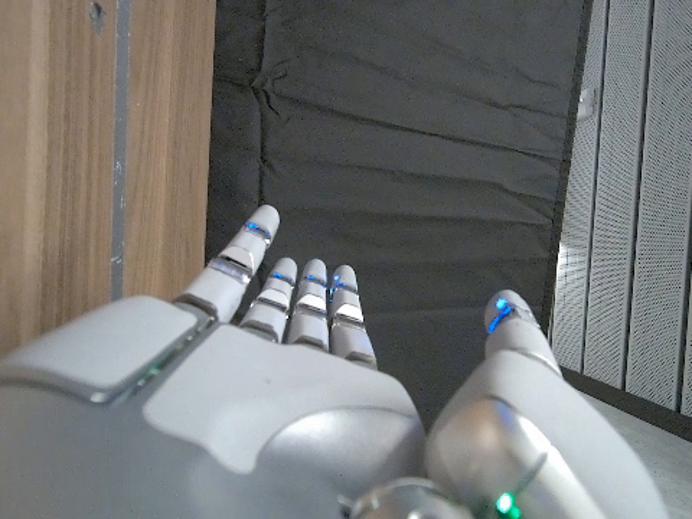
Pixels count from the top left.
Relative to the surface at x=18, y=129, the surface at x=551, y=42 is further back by 59.9 centimetres.
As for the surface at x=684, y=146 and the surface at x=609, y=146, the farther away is the surface at x=609, y=146.
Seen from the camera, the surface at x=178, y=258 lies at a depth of 37.9 centimetres.
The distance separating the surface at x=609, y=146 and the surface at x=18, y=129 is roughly 186.4 centimetres.
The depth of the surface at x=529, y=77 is 75.7 centimetres.
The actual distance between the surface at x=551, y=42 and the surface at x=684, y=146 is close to 83.0 centimetres.
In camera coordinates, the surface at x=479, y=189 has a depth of 74.8 centimetres.
